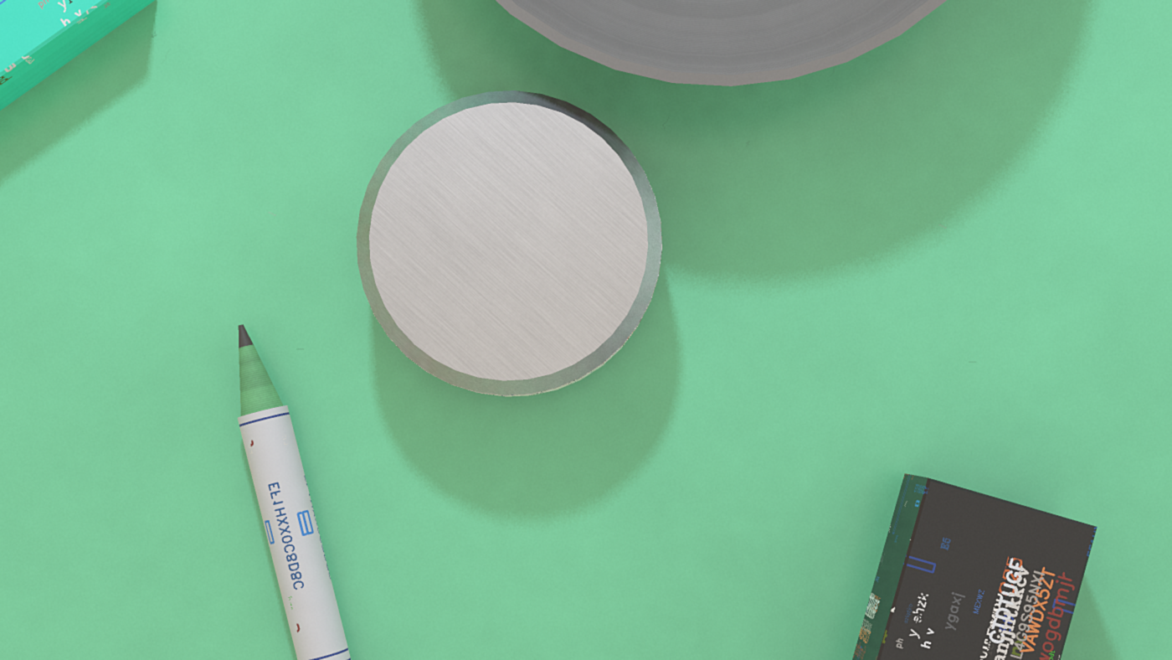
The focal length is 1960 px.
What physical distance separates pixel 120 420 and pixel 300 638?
0.084 m

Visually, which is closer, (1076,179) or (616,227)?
(616,227)

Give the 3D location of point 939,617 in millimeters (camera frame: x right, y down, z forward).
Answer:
(96, 78, 530)

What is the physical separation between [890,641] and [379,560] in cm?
14.9

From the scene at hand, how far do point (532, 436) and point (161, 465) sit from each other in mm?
108

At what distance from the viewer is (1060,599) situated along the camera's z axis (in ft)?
1.740

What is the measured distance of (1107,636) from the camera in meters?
0.570

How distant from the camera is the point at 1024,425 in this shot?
1.879 feet

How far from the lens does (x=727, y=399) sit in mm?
573

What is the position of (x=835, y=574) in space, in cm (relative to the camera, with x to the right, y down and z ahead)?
(7.3, 7.1, 57.1)

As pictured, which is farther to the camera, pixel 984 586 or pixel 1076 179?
pixel 1076 179

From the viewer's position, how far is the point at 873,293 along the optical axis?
22.62 inches

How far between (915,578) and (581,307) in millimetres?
117

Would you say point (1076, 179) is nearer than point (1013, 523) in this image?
No

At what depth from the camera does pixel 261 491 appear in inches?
22.01

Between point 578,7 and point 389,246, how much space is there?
0.086 m

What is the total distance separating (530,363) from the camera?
21.20 inches

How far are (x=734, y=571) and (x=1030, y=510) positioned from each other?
0.294 ft

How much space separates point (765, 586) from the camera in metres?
0.571

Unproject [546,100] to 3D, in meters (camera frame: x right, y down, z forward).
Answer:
(-0.011, -0.064, 0.544)

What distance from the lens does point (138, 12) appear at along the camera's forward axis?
578 mm
